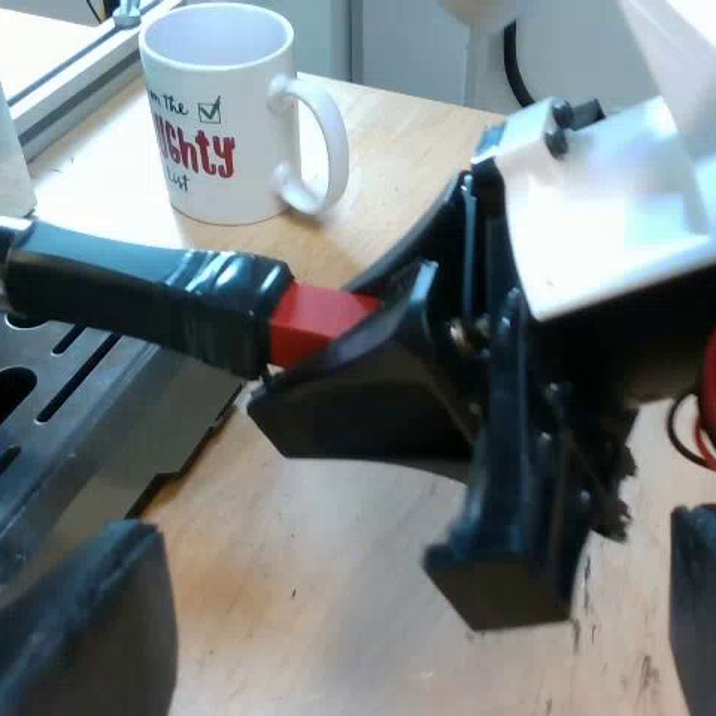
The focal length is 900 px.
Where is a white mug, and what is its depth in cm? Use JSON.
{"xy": [220, 112], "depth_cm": 46.9}
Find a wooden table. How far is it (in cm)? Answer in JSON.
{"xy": [324, 597], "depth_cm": 34.8}
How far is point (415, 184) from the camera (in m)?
0.559
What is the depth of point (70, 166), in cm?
56.0
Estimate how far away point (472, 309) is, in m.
0.199
